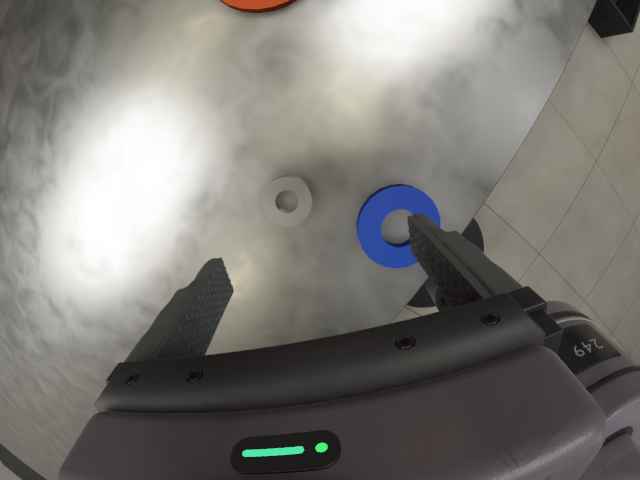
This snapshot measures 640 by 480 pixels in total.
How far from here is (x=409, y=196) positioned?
1.138 feet

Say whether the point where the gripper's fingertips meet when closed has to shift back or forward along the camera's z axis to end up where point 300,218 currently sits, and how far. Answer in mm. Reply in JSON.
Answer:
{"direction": "forward", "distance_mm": 170}

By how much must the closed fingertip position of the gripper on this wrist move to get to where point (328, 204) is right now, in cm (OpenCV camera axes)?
(1.2, -5.0, 17.8)

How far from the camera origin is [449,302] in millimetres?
126

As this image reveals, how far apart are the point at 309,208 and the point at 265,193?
0.169 feet

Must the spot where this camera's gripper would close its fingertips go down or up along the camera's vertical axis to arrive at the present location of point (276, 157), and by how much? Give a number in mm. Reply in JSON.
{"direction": "up", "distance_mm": 101}

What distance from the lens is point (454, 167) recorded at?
1.140ft

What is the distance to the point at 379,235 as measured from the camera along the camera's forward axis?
36.2 cm

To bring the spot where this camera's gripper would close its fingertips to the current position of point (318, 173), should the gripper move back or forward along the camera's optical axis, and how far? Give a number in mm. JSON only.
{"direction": "forward", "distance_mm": 166}

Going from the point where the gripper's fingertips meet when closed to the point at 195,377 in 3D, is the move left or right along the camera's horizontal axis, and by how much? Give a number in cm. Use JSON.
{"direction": "left", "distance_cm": 2.8}

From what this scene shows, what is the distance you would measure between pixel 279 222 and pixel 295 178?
0.053 metres

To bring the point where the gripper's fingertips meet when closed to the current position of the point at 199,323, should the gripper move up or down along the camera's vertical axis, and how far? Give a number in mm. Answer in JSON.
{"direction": "down", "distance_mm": 30}

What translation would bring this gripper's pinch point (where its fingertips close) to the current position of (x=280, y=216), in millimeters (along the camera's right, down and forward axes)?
(-42, -35, 169)

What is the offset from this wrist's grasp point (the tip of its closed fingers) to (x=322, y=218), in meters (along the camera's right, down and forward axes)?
(0.005, -0.034, 0.184)

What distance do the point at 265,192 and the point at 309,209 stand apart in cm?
5.2

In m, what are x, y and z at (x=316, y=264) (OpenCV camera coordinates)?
(-0.004, 0.030, 0.388)

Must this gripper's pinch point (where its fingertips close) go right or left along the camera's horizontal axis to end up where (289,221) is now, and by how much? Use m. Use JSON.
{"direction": "left", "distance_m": 0.032}

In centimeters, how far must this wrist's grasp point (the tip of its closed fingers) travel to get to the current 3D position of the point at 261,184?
19.6

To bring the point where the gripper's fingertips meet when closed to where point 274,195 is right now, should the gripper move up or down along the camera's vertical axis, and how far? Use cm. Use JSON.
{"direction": "up", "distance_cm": 5.8}

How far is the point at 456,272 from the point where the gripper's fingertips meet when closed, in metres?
0.091
